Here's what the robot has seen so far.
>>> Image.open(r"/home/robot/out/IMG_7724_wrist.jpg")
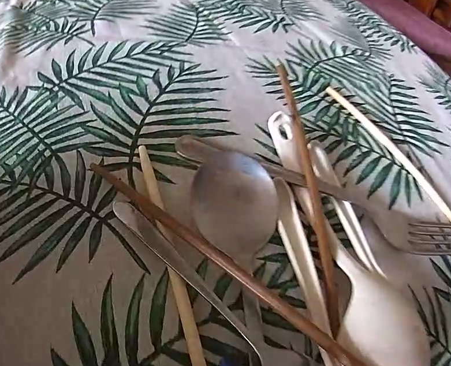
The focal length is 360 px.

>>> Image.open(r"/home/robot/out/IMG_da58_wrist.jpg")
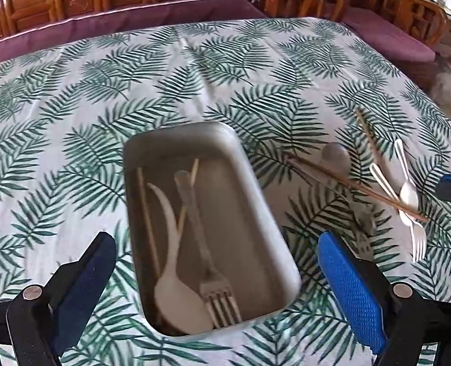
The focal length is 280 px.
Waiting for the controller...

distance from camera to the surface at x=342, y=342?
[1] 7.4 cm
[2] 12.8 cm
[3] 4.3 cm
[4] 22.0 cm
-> [4] 22.0 cm
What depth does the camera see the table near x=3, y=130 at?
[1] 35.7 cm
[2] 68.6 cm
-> [1] 35.7 cm
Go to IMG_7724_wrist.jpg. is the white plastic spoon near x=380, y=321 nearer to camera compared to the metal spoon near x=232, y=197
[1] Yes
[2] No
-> [1] Yes
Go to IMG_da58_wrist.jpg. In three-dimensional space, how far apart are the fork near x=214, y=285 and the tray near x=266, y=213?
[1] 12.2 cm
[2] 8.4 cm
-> [2] 8.4 cm
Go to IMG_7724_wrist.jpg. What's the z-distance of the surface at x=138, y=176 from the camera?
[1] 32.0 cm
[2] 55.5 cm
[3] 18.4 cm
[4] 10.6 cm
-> [3] 18.4 cm
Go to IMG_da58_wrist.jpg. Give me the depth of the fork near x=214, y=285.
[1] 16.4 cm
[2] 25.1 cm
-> [2] 25.1 cm
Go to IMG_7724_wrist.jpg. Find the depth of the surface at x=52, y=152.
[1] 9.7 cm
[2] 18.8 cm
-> [2] 18.8 cm
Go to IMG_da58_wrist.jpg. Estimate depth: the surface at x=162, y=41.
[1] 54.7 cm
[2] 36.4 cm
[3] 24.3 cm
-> [1] 54.7 cm
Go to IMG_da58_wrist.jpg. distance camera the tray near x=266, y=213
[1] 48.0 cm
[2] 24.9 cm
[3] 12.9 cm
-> [2] 24.9 cm
